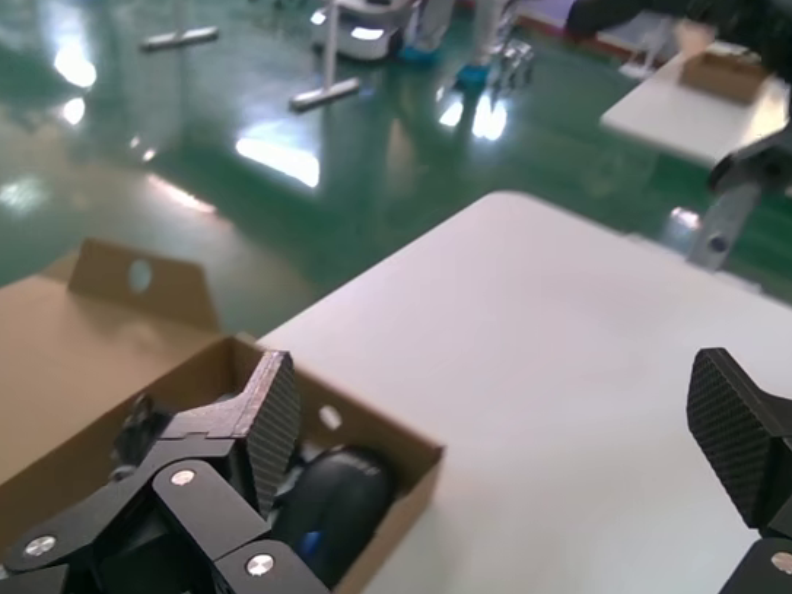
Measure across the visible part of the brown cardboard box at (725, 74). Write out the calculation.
Actual span ≈ 17.8 cm
Edge pixels: (686, 62), (761, 86)
Apparent span = √((761 − 686)² + (86 − 62)²) = 79 px
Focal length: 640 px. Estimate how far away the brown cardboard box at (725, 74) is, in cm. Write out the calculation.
Depth = focal length × actual span / apparent span = 640 × 17.8 / 79 = 144.2 cm
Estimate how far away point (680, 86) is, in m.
1.52
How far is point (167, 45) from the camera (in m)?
3.57
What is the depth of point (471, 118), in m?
3.44
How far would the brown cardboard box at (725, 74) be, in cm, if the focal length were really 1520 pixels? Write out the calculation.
Depth = focal length × actual span / apparent span = 1520 × 17.8 / 79 = 342.5 cm
